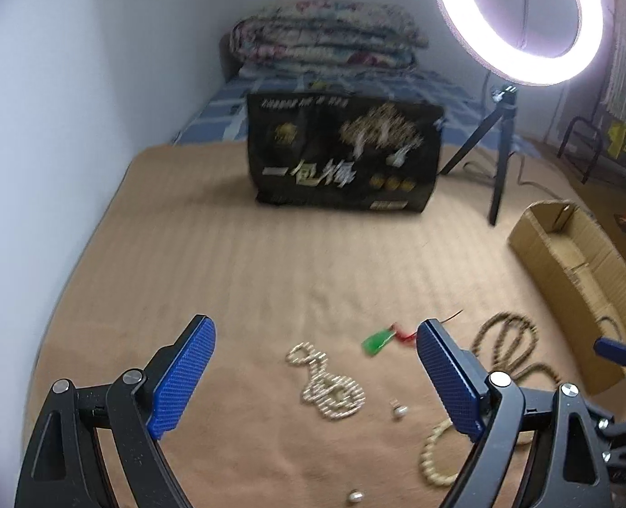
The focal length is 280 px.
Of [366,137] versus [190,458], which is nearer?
[190,458]

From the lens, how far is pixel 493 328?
0.793 ft

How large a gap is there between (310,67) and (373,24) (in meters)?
0.294

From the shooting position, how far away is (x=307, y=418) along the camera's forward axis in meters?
0.196

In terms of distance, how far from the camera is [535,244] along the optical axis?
26.3 cm

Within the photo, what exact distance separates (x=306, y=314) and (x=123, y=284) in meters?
0.214

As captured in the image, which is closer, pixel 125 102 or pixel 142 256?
pixel 142 256

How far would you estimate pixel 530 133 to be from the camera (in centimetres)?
146.2

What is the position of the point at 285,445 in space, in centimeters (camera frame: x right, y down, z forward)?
(-2.1, 15.0, 18.0)

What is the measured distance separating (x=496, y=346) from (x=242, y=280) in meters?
0.272

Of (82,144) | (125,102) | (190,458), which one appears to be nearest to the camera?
(190,458)

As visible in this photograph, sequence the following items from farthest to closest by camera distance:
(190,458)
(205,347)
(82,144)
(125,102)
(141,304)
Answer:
(125,102), (82,144), (141,304), (190,458), (205,347)

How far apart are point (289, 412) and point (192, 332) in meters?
0.145

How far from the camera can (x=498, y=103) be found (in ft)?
0.917

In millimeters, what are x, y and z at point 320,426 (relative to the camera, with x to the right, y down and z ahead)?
(6, 137, 191)

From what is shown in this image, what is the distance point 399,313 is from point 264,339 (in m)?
0.131

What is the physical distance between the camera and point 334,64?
866 millimetres

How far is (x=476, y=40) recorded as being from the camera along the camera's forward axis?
0.218 m

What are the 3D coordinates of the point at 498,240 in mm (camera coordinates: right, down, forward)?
(258, -17, 329)

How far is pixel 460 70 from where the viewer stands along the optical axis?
48.06 inches

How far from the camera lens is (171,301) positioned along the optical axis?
0.261 meters

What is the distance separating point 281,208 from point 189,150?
9.79 inches

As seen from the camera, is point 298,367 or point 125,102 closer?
point 298,367
